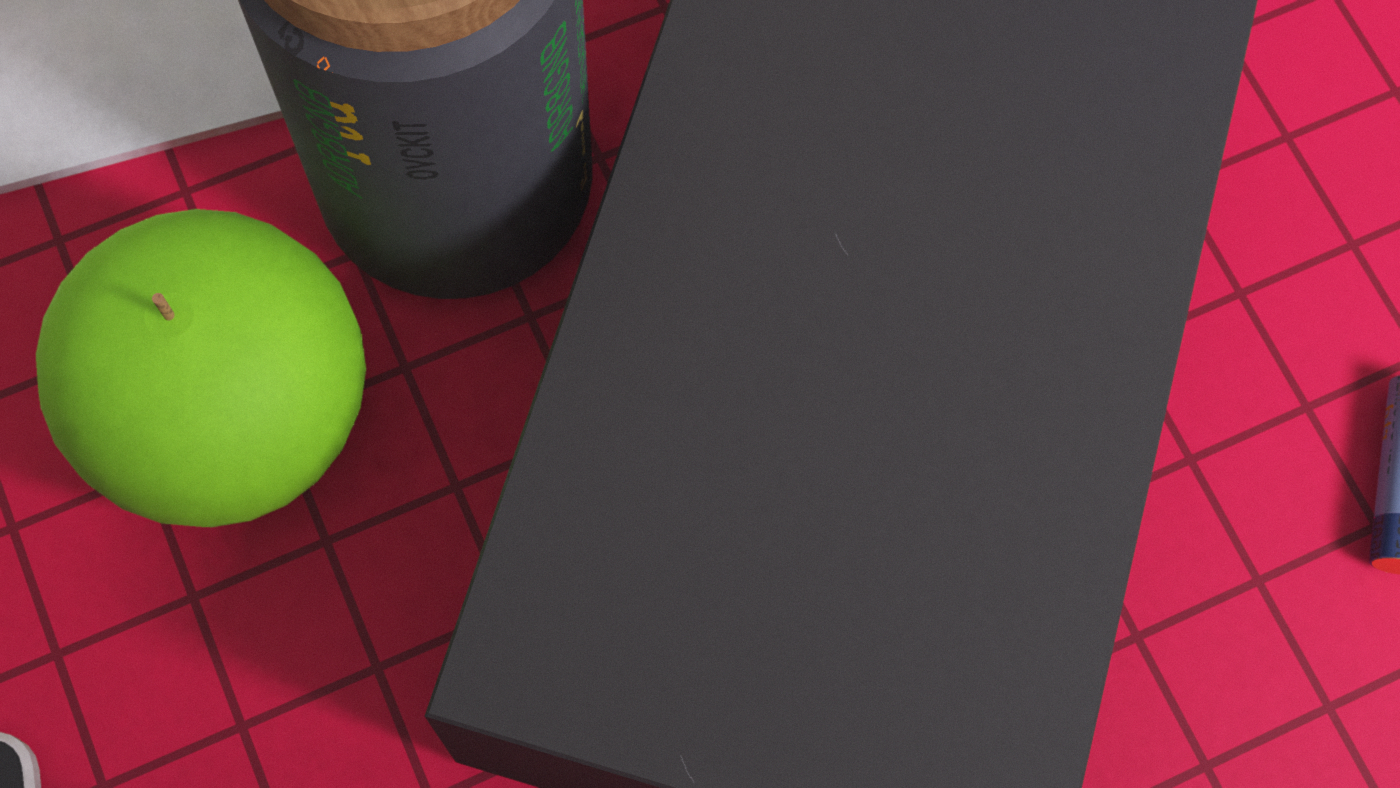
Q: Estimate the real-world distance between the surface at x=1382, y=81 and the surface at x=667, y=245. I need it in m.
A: ~0.227 metres
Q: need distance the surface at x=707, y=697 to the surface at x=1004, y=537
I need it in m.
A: ~0.073 metres
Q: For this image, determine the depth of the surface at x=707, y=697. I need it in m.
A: ~0.391 metres
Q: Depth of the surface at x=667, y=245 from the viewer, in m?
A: ~0.424 metres
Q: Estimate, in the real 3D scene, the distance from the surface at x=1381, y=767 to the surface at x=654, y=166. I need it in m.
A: ~0.231 metres
